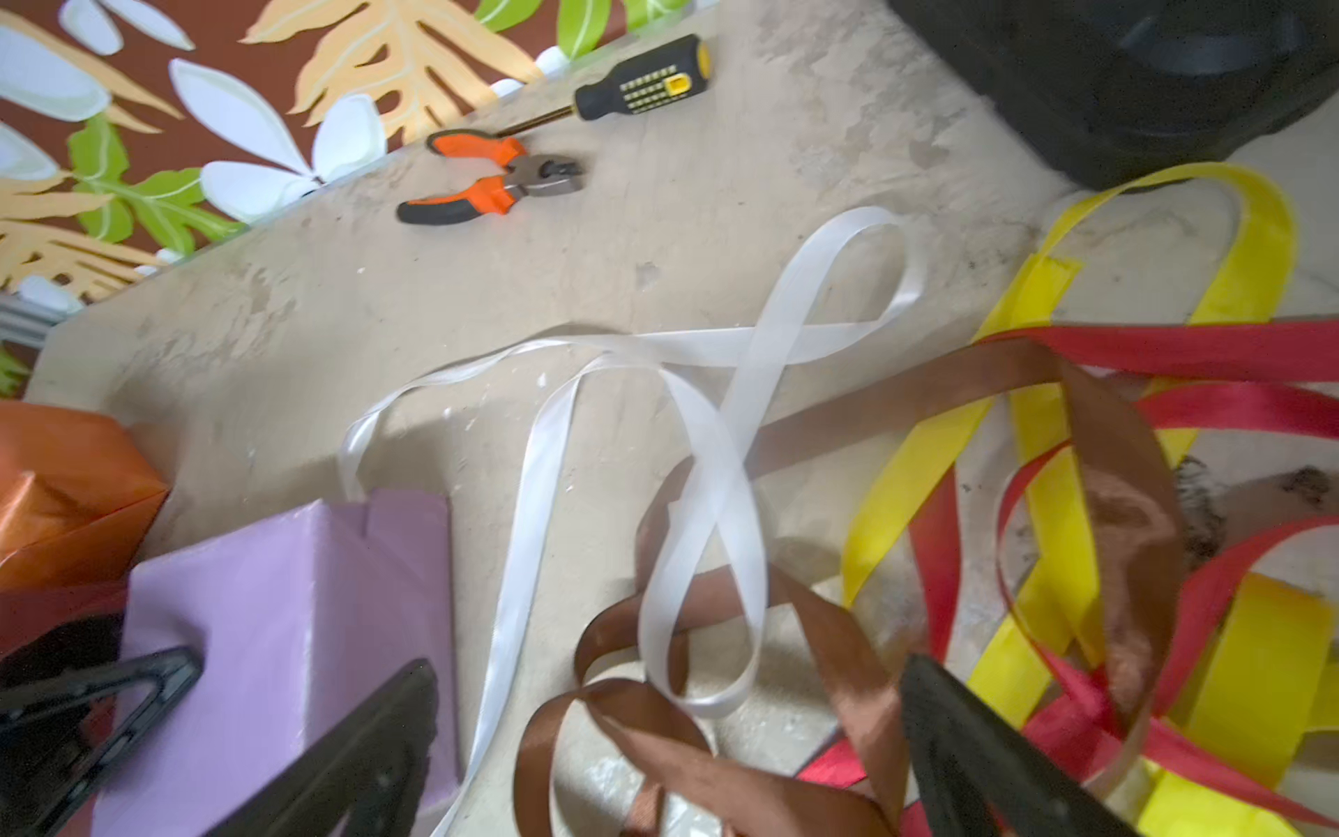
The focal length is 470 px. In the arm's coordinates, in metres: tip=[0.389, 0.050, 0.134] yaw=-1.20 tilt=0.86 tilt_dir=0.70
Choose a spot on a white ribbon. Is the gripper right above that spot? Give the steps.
White ribbon: pixel (717, 464)
Going straight down, the gripper lands at: (769, 637)
Error right in the image ≈ -0.020 m
Error up in the image ≈ 0.072 m
Image right, in the arm's axes = (cos(yaw), sin(yaw)) = (cos(-1.20), sin(-1.20)) = (0.362, -0.932)
Image up, in the arm's axes = (-sin(yaw), cos(yaw)) = (0.932, 0.362)
Move = error right × image right + error up × image up = -0.020 × (0.362, -0.932) + 0.072 × (0.932, 0.362) = (0.060, 0.045) m
Goal = tip + move = (0.389, 0.050) + (0.060, 0.045) = (0.449, 0.095) m
Distance to move = √(0.060² + 0.045²) = 0.075 m
Lined up (within 0.02 m)? 0.075 ≥ 0.02, so no
